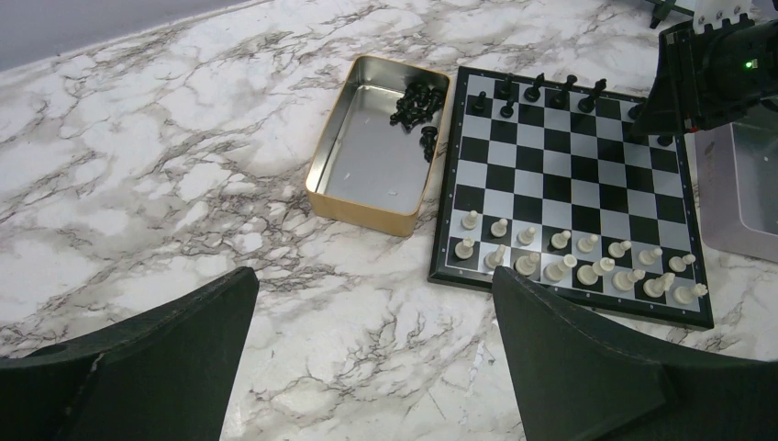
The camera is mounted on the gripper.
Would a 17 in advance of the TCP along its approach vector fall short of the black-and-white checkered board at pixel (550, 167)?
no
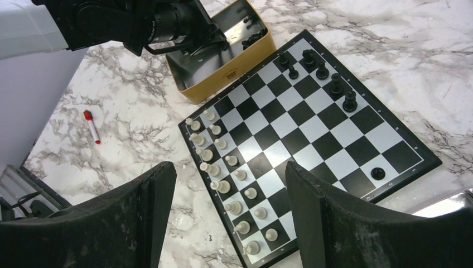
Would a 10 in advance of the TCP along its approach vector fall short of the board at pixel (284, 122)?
no
